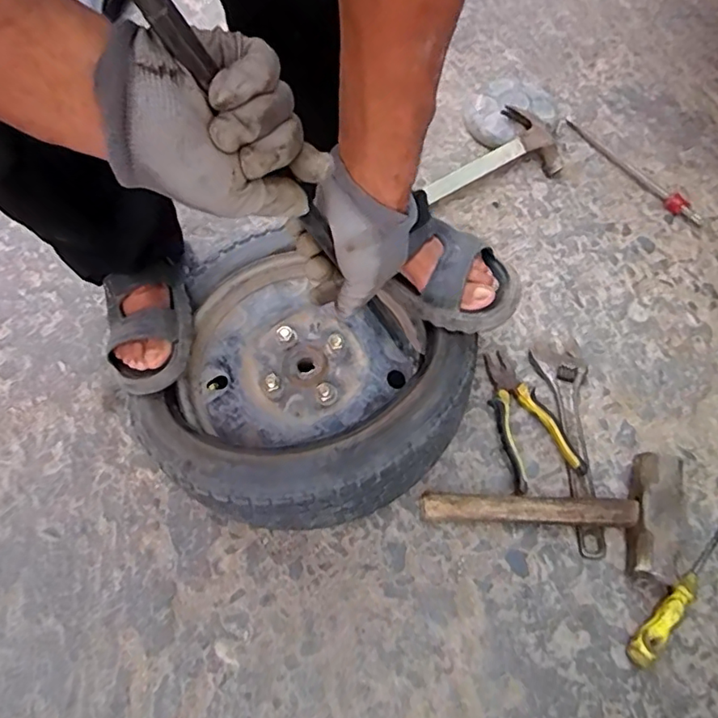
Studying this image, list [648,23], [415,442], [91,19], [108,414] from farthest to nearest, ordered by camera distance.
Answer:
[648,23], [108,414], [415,442], [91,19]

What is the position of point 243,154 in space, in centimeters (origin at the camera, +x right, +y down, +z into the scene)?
(-6.3, -11.1, 30.9)

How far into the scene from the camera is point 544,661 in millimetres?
627

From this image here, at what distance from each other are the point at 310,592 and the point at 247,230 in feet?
1.759

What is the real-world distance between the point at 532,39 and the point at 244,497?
97.2 centimetres

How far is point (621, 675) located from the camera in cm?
62.1

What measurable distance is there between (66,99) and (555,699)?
0.690 m

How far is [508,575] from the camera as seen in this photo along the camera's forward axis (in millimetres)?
667

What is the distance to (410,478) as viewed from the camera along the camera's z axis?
64.0 cm

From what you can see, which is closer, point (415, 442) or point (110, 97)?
point (110, 97)

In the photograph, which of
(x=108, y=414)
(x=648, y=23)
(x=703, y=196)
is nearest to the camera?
(x=108, y=414)

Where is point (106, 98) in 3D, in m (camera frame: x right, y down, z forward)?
(-0.121, -0.125, 0.273)

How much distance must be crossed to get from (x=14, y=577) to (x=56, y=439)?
0.572 feet

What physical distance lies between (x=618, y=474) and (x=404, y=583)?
0.299 m

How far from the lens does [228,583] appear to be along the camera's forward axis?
0.678 metres

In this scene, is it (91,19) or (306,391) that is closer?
(91,19)

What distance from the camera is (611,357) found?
777 millimetres

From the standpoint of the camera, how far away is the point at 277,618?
662mm

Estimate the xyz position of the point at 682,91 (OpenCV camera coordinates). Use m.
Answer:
(0.562, -0.464, 0.987)

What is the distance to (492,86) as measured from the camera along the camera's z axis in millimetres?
961

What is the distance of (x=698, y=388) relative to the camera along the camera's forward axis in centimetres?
75.2

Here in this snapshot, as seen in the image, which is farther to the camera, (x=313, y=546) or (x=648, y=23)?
(x=648, y=23)

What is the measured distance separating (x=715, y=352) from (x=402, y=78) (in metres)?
0.658
